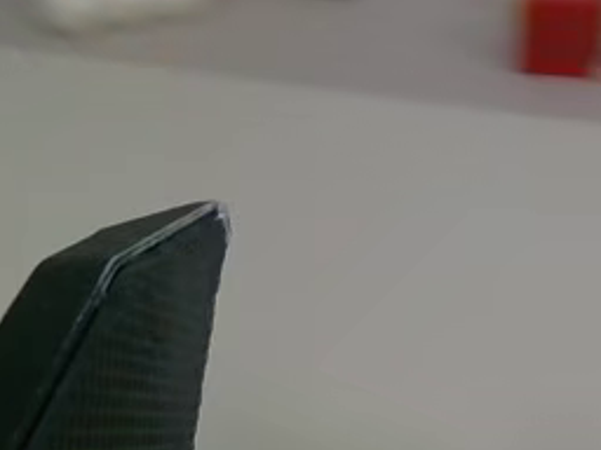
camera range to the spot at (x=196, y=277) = 9.6 cm.
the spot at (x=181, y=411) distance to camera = 9.0 cm.
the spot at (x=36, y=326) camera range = 7.2 cm.
